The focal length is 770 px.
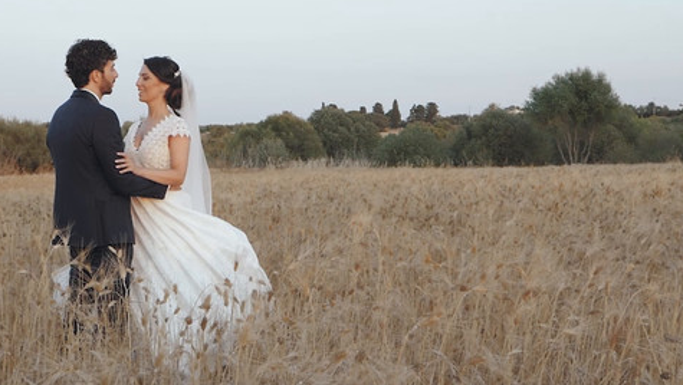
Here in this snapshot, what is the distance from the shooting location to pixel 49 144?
4.65m

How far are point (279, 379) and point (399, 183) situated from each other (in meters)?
10.8

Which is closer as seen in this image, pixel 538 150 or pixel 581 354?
pixel 581 354

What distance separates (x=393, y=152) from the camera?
38.4m

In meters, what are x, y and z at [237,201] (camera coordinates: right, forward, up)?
(-1.44, 10.57, -0.13)

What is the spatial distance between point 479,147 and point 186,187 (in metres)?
38.4

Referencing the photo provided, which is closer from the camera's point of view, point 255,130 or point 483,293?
point 483,293

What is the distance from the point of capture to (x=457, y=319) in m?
4.51

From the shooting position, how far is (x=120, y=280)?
15.4 feet

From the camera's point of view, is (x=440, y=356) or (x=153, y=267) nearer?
(x=440, y=356)

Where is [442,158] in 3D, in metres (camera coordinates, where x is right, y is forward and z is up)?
(5.09, 40.38, 1.73)

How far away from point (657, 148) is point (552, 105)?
31.3 ft

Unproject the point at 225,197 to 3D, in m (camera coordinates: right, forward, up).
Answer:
(-1.73, 11.33, -0.07)

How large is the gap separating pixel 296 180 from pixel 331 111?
24.6 meters

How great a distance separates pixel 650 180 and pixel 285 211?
7178mm

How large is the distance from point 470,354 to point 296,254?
113 inches

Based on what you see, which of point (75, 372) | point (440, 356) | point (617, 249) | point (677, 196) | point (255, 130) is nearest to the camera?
point (75, 372)

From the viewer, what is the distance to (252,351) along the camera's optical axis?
3.82 metres

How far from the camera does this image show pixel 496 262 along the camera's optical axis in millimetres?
4883

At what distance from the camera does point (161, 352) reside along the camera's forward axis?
134 inches

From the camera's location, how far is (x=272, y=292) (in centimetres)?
496

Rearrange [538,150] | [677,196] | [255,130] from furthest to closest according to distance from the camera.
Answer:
[538,150]
[255,130]
[677,196]

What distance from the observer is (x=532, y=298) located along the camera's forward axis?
444cm
